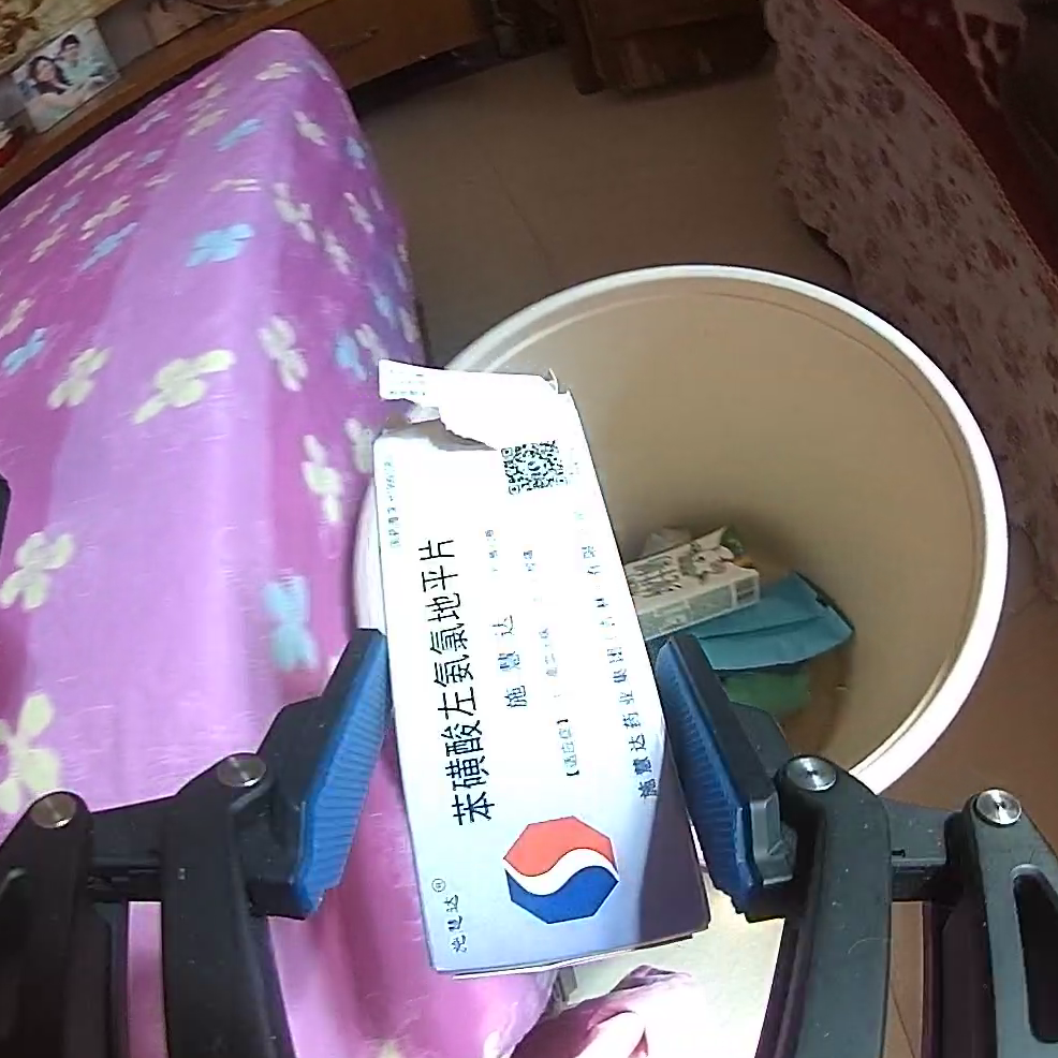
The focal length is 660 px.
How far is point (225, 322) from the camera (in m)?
0.248
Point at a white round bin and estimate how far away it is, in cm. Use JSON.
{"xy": [760, 403], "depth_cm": 34.2}
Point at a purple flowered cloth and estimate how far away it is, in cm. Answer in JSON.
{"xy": [181, 316], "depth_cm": 25.8}
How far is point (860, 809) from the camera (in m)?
0.064
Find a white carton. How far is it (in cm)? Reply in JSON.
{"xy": [550, 834], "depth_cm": 9.1}
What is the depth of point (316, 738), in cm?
8.5
